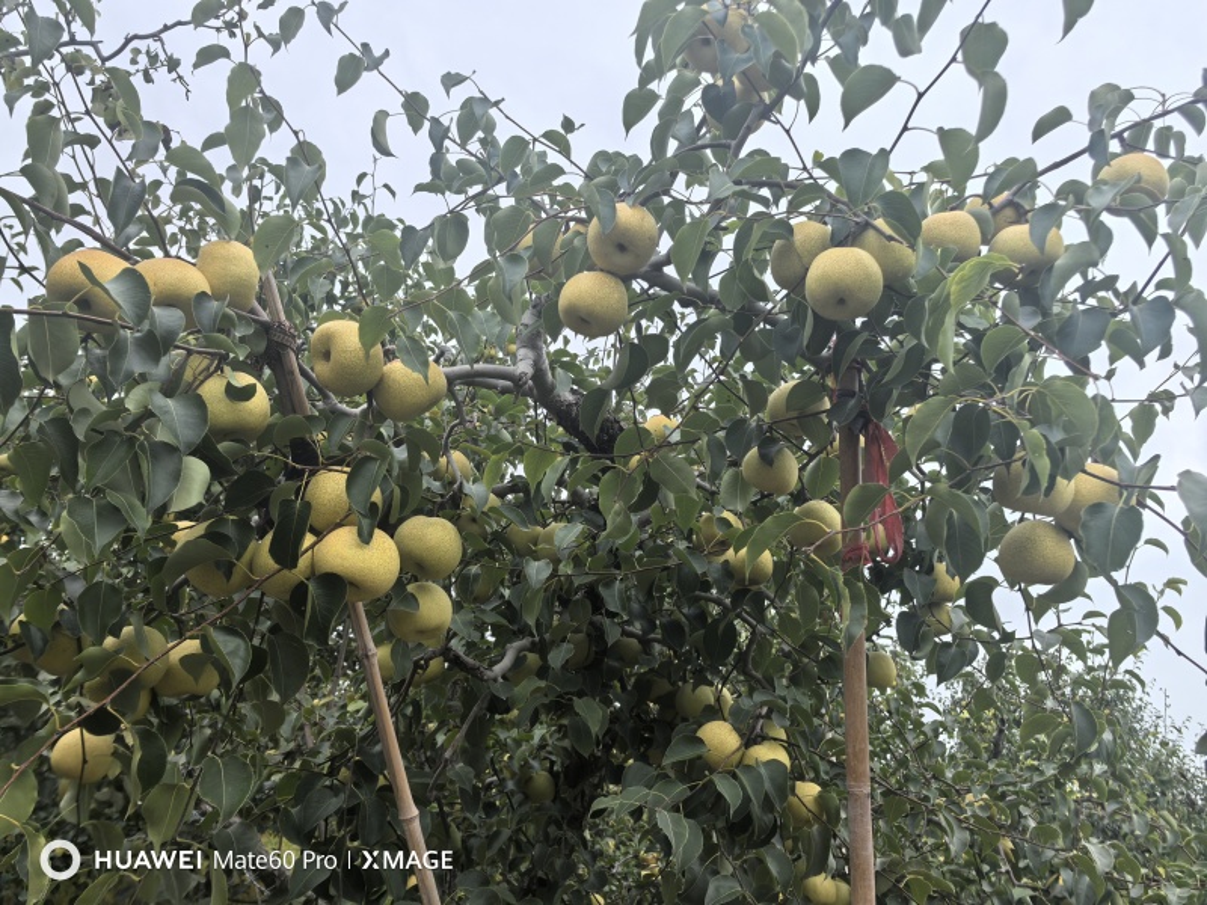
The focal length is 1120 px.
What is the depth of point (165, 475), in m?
0.96
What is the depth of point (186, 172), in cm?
115.9
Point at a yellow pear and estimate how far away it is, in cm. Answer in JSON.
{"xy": [359, 561], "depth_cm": 108.4}
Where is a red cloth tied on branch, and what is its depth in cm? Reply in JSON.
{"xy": [884, 509], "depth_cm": 117.3}
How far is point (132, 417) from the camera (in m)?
1.01
